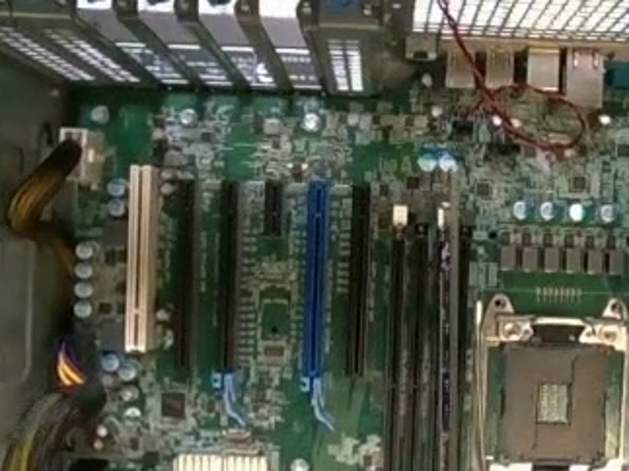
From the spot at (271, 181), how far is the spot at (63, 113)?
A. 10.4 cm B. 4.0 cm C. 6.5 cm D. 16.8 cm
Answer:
A.
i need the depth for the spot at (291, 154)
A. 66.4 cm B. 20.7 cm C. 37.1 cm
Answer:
C.
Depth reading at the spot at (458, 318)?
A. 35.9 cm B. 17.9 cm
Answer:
A.
